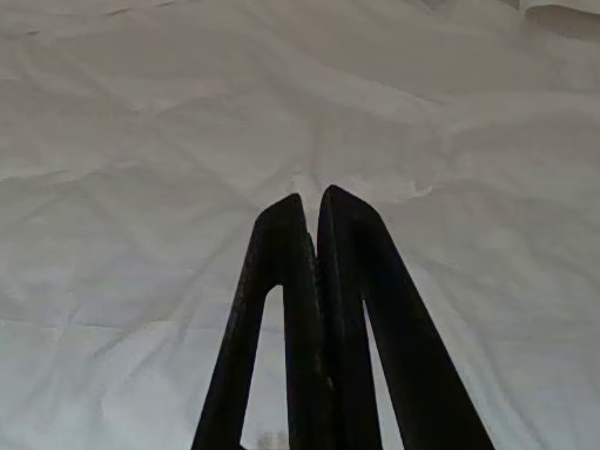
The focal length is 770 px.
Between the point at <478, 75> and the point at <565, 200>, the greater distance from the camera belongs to the point at <478, 75>.
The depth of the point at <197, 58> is 84 cm.
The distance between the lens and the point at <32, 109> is 76 cm.
